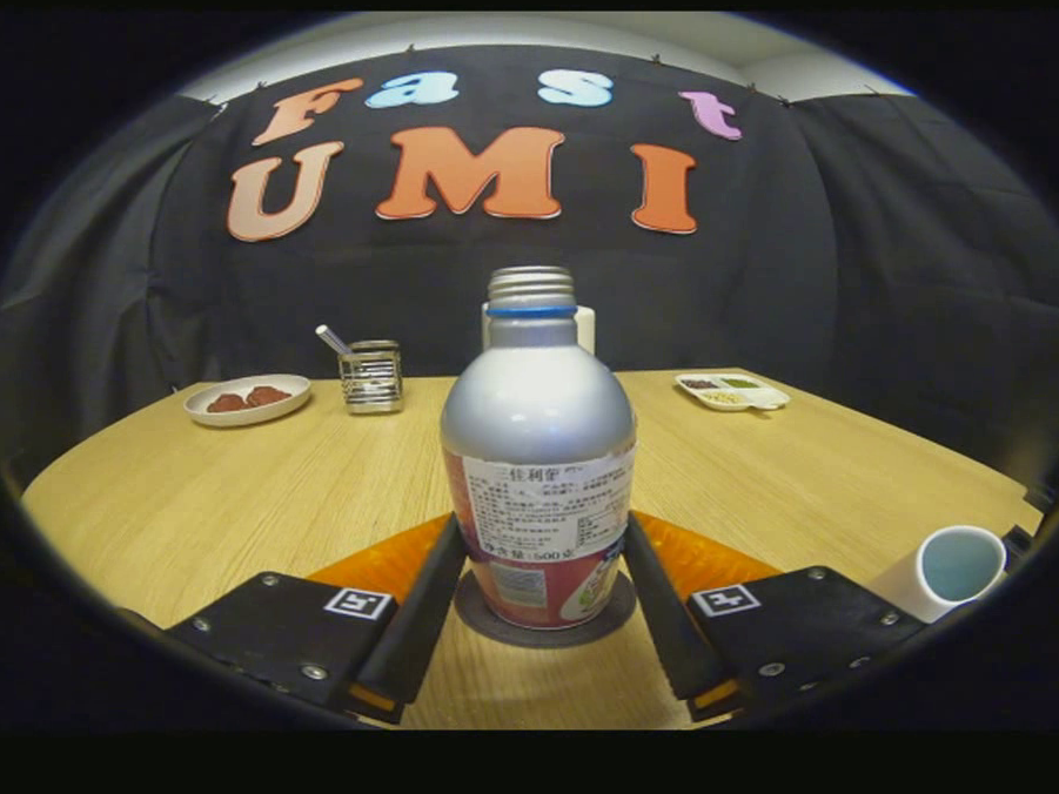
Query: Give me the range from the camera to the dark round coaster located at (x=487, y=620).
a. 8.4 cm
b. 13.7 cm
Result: b
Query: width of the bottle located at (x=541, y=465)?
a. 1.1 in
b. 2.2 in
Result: b
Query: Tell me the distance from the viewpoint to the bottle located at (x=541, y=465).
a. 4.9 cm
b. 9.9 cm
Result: b
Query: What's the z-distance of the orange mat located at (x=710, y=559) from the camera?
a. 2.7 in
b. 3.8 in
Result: b
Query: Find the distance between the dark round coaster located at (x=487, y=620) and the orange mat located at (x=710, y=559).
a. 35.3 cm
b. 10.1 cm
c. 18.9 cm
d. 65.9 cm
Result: b
